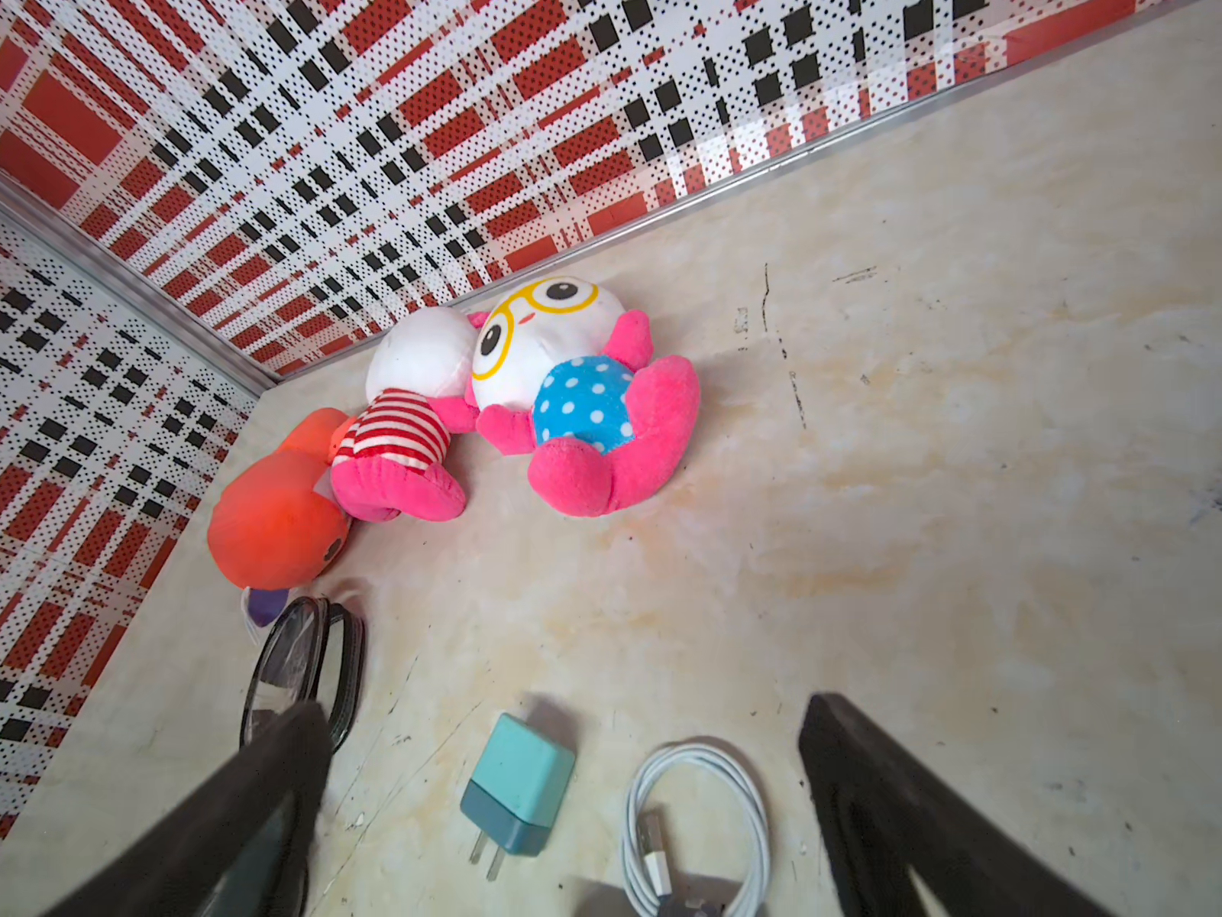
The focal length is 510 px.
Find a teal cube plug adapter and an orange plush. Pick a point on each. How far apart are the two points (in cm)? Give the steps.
Teal cube plug adapter: pixel (522, 772), depth ≈ 25.0 cm
Orange plush: pixel (277, 523), depth ≈ 39.6 cm
Difference in the image plane ≈ 22.1 cm
Depth difference = 39.6 − 25.0 = 14.6 cm
Distance = √(difference in the image plane² + depth difference²) = √(22.1² + 14.6²) = 26.5 cm
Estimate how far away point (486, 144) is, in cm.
51.9
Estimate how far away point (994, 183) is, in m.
0.317
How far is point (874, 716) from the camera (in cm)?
21.3
